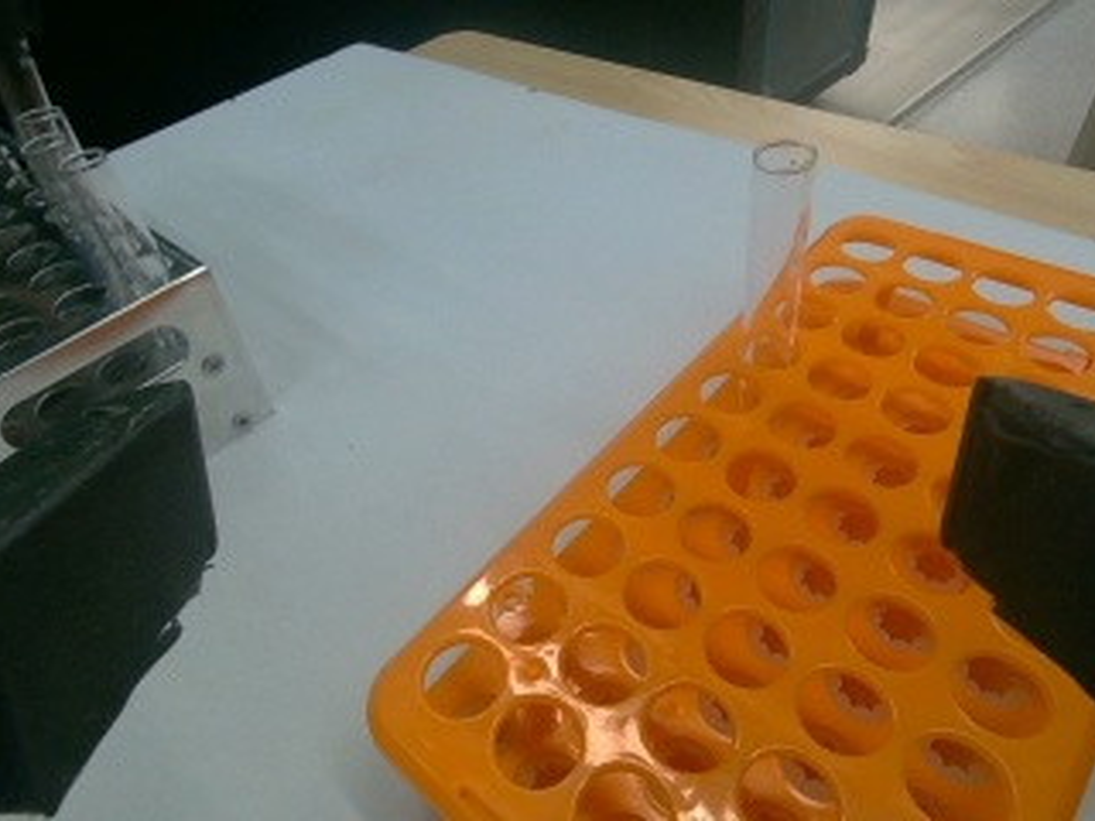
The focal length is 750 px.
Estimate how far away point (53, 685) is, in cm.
6.1
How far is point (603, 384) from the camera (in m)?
0.30
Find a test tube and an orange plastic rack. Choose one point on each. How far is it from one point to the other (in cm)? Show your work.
Test tube: pixel (781, 176), depth ≈ 17.9 cm
Orange plastic rack: pixel (727, 651), depth ≈ 16.6 cm
Offset in the image plane ≈ 11.2 cm
Depth offset = 17.9 - 16.6 = 1.3 cm
Distance = sqrt(offset in the image plane^2 + depth offset^2) = sqrt(11.2^2 + 1.3^2) = 11.3 cm
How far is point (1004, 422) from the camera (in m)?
0.07
